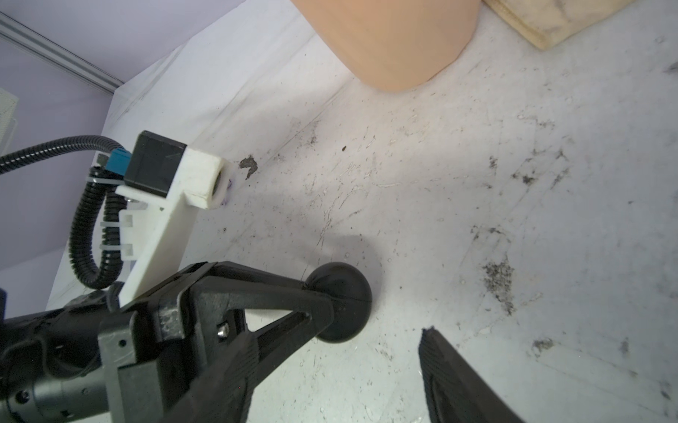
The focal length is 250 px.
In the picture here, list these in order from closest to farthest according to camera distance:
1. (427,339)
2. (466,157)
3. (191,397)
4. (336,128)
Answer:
(191,397) < (427,339) < (466,157) < (336,128)

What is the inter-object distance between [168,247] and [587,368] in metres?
0.23

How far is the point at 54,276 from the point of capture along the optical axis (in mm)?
515

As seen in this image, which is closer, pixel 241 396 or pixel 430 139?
pixel 241 396

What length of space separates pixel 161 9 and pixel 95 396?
1.841 feet

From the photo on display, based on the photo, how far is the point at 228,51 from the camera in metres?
0.37

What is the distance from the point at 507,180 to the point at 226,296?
0.18 metres

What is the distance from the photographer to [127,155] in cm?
14.2

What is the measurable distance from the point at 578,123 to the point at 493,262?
9.3 cm

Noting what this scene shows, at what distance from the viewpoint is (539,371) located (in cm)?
13.6

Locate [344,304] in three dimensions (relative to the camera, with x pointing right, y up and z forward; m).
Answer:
(0.003, -0.057, 0.168)

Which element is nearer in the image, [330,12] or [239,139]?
[330,12]

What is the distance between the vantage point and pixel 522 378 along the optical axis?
0.14 metres

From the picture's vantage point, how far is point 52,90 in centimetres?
53.2

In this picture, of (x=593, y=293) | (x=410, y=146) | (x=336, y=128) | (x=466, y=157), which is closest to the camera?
(x=593, y=293)

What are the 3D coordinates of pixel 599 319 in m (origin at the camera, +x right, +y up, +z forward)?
(0.130, -0.050, 0.129)

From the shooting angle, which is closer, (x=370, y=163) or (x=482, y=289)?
(x=482, y=289)

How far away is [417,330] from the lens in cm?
16.7

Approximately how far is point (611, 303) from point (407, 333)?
0.343ft

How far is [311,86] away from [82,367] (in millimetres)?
262

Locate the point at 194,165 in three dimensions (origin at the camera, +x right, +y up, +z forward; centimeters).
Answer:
(-8.2, 2.4, 13.9)

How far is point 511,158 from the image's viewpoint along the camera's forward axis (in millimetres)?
162

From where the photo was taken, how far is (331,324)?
0.17 metres
